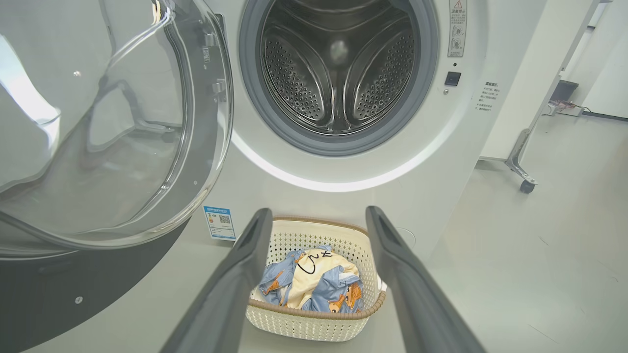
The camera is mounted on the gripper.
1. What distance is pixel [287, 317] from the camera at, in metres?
Approx. 0.394m.
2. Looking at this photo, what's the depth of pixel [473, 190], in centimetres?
Approx. 97.5cm.
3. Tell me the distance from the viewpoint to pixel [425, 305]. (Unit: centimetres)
Approx. 6.6cm.
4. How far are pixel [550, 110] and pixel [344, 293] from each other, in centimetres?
Approx. 292.2cm.
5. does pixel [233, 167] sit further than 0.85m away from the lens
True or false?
False.
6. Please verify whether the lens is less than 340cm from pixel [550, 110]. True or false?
True.
